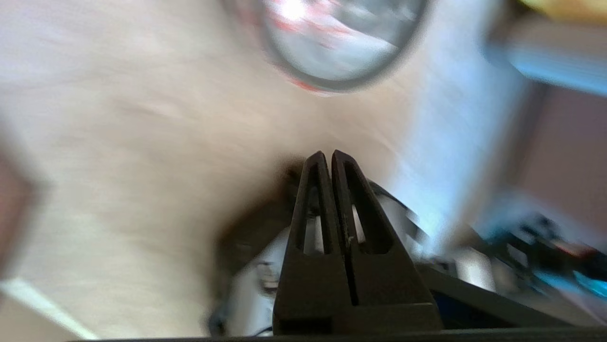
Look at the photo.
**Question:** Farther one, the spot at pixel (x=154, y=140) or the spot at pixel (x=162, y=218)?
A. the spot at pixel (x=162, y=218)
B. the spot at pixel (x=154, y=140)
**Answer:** A. the spot at pixel (x=162, y=218)

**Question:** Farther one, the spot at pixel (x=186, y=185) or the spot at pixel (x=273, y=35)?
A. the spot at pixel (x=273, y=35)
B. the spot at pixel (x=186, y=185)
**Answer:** B. the spot at pixel (x=186, y=185)

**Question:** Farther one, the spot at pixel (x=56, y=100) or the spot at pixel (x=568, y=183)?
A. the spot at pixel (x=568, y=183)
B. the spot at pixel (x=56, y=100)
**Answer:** A. the spot at pixel (x=568, y=183)

